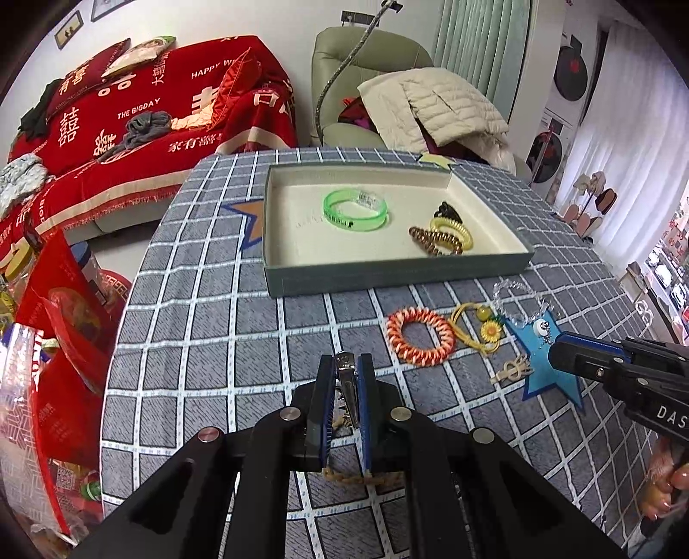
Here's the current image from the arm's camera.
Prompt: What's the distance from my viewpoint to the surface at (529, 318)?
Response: It's about 23 cm away.

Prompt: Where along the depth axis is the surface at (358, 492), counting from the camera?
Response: Around 13 cm.

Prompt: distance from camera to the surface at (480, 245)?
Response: Looks like 30 cm.

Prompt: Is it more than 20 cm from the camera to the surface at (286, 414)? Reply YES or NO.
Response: NO

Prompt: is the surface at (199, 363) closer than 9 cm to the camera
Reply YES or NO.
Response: NO

